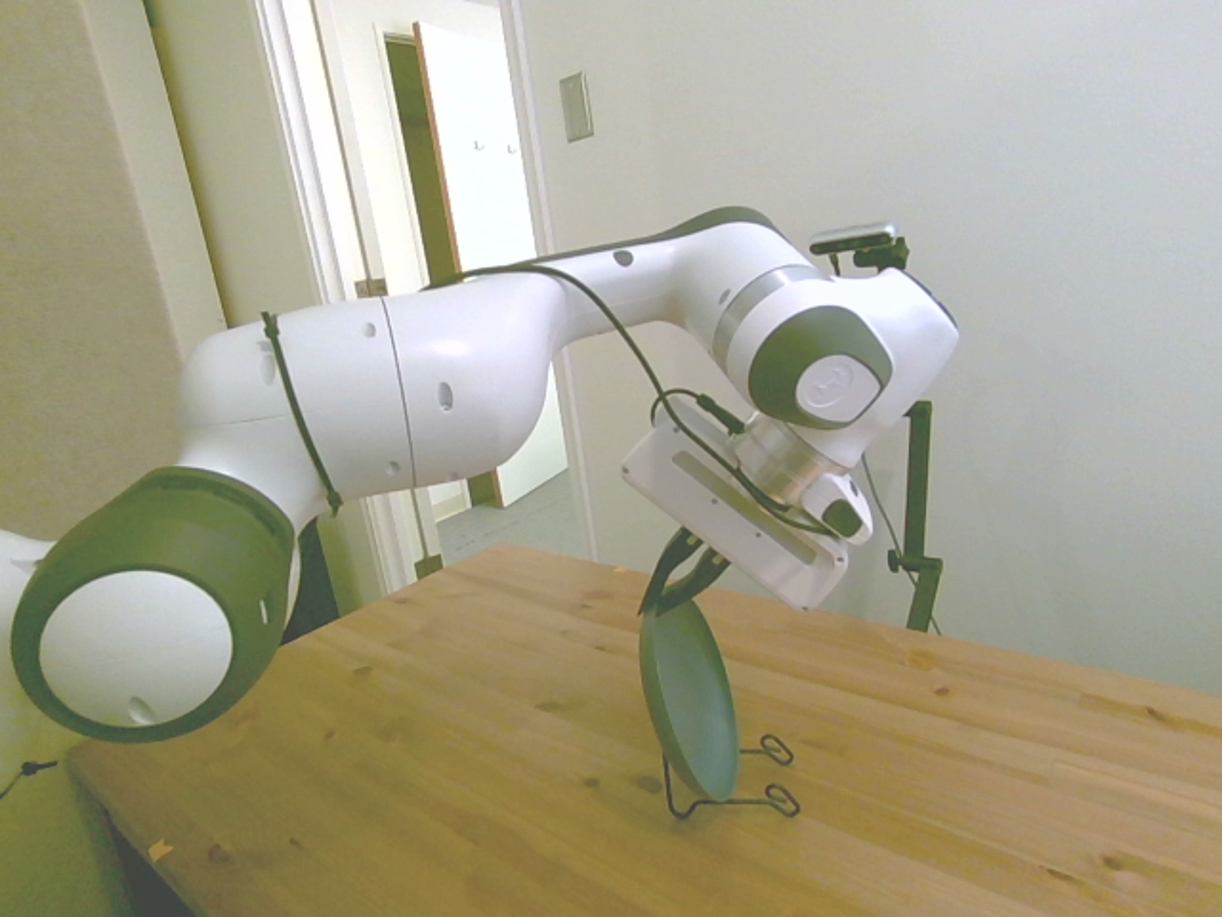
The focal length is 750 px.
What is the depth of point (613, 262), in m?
0.503
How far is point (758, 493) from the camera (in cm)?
57.6
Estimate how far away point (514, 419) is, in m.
0.399
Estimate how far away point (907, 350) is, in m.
0.503
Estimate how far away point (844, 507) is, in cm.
56.0
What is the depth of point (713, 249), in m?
0.515
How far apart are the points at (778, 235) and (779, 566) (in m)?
0.256
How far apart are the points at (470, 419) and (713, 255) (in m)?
0.226
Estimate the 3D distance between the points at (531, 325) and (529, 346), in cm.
1.5
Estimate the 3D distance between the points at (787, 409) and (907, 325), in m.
0.102
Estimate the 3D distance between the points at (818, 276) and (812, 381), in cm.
6.9
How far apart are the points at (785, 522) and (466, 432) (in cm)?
30.5
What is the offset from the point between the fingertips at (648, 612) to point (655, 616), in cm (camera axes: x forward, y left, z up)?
-1.3, -0.6, -0.1
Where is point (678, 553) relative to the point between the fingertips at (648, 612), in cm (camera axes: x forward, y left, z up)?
-3.7, -2.4, 5.7
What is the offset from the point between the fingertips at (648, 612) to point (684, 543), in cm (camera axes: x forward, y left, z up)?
-4.2, -2.8, 6.6
